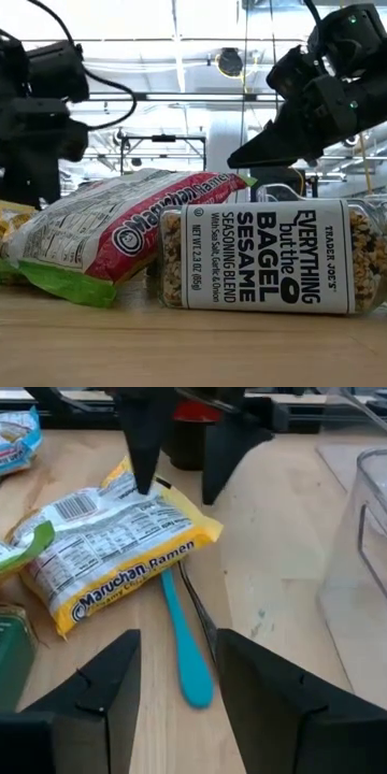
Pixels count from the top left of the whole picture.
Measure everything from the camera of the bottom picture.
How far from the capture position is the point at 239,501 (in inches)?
15.10

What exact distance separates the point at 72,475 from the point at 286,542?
0.253 m

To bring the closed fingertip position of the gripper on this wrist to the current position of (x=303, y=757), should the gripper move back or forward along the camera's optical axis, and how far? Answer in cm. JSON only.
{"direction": "back", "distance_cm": 4.8}

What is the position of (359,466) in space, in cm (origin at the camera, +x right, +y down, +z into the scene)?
(9.6, -6.7, 21.8)

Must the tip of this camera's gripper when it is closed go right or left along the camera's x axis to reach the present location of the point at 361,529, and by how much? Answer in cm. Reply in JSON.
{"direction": "right", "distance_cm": 10.0}

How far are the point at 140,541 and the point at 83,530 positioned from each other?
0.043 meters

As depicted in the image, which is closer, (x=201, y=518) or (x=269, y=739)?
(x=269, y=739)

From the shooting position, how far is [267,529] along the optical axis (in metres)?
0.350

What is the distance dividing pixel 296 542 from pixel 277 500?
7.4cm

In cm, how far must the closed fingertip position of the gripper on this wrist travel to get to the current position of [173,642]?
13.3

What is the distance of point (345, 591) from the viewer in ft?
0.970

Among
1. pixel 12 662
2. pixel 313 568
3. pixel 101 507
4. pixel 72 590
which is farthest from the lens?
pixel 313 568

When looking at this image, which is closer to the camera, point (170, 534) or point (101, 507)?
point (170, 534)

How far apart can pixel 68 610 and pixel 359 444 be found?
0.348 metres

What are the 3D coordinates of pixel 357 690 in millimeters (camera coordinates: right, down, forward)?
(100, 68, 230)

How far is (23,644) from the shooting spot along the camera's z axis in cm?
19.8

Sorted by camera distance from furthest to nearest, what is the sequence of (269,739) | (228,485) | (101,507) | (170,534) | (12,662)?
(228,485) → (101,507) → (170,534) → (12,662) → (269,739)

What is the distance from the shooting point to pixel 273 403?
11.72 inches

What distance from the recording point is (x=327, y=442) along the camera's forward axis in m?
0.462

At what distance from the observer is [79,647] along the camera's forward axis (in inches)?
8.99

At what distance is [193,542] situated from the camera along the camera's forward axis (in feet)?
0.862

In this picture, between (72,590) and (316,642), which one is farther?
(316,642)

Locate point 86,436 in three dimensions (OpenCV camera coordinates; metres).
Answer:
(-0.155, -0.210, 0.487)

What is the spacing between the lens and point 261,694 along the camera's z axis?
7.6cm

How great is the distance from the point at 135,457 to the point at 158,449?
1.8 centimetres

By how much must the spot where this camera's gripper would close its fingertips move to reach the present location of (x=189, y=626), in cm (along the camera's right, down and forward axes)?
(0.2, 1.3, 14.0)

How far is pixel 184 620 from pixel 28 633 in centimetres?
10.4
